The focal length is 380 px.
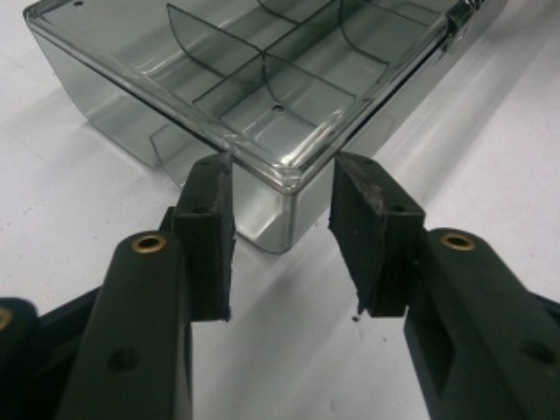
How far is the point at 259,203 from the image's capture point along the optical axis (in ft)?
0.339

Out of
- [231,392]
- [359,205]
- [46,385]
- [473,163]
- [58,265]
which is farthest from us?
[473,163]

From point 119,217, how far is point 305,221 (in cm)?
7.2

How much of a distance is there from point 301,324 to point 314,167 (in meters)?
0.054

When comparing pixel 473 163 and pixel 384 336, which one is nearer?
pixel 384 336

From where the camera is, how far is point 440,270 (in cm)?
6.5

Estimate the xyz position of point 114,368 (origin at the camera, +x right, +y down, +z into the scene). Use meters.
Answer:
(-0.020, 0.019, 0.045)

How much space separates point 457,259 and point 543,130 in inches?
5.69

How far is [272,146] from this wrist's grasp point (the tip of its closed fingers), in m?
0.059

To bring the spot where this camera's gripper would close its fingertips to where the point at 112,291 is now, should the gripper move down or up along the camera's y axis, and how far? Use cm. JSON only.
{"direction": "down", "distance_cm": 1.7}

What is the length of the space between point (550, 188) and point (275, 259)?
0.115m

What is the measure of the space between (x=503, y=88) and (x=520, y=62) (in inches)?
1.01

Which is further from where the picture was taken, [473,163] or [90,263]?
[473,163]

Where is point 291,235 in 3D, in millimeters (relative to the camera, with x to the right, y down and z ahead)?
(3, 8, 121)

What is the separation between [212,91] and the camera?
0.174 metres

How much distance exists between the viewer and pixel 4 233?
137mm

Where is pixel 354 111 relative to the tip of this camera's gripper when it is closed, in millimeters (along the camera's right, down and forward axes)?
(22, -24, 4)

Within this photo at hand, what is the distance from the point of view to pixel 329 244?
139 millimetres

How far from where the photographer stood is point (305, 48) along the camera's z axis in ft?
0.603

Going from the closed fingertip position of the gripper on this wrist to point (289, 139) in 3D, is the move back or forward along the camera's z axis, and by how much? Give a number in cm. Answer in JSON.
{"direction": "forward", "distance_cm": 5.7}

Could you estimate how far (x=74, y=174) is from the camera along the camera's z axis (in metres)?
0.153

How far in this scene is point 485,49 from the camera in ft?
0.672

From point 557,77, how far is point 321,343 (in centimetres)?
18.0

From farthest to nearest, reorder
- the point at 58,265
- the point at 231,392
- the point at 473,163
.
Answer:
1. the point at 473,163
2. the point at 58,265
3. the point at 231,392

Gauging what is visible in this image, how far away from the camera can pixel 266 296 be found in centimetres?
12.8

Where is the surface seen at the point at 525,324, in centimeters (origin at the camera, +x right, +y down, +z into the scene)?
(3.4, 1.6, 5.4)

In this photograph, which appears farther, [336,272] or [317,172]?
[336,272]
